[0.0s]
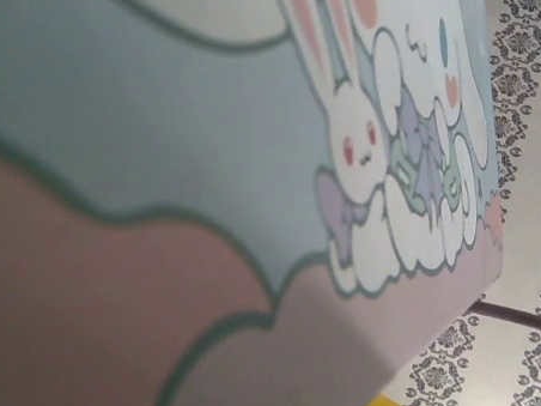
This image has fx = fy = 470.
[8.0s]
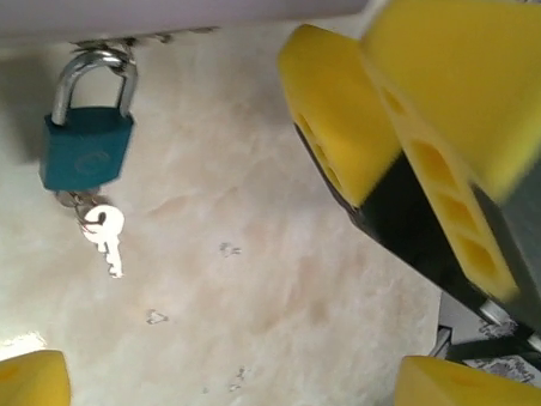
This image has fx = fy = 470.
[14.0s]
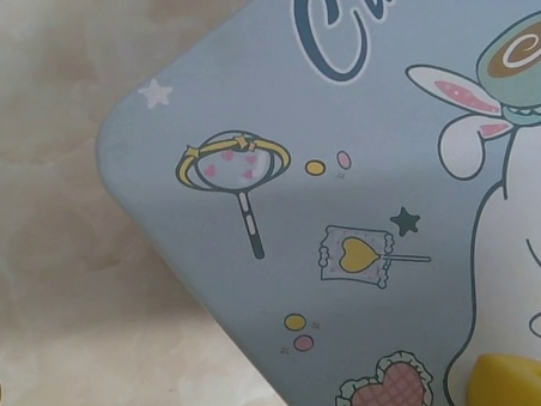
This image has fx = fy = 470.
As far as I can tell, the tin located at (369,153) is 98mm from the camera.
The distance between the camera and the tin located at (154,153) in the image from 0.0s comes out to 47mm.
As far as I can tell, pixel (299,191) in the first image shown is 64mm from the camera.
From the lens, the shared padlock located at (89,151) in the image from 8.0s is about 130mm away.
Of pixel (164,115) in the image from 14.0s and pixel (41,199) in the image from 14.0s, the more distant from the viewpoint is pixel (41,199) in the image from 14.0s.
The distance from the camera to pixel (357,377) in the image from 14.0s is 93mm.
